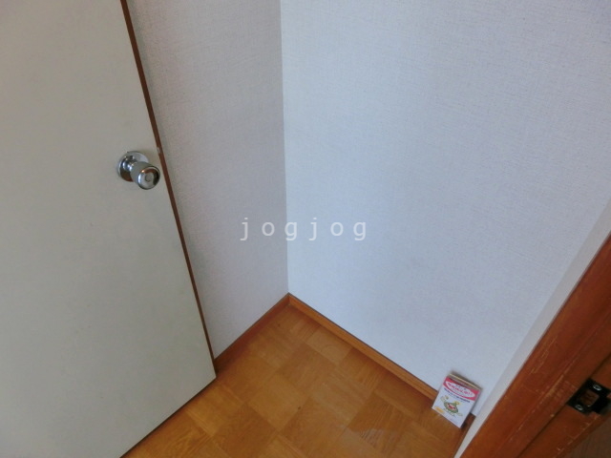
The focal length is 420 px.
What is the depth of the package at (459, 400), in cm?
132.0
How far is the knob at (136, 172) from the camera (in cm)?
82.3
